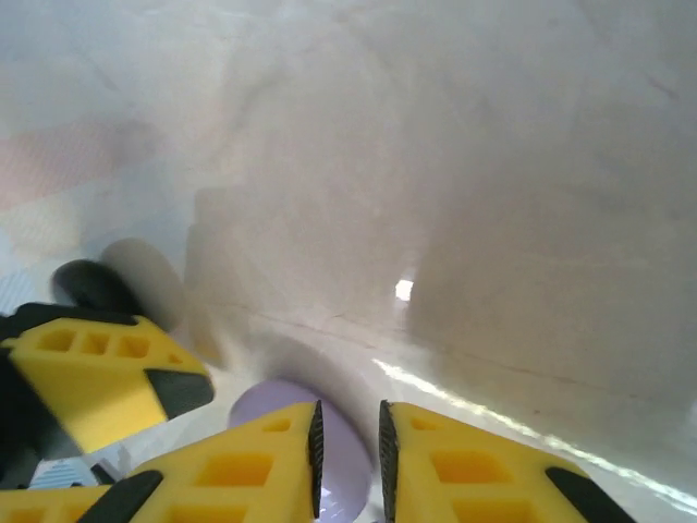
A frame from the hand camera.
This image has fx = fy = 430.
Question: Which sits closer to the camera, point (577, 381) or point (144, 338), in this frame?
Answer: Point (577, 381)

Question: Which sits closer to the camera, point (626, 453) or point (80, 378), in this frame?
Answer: Point (626, 453)

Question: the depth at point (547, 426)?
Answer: 8.3 centimetres

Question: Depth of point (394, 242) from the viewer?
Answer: 8.4 centimetres

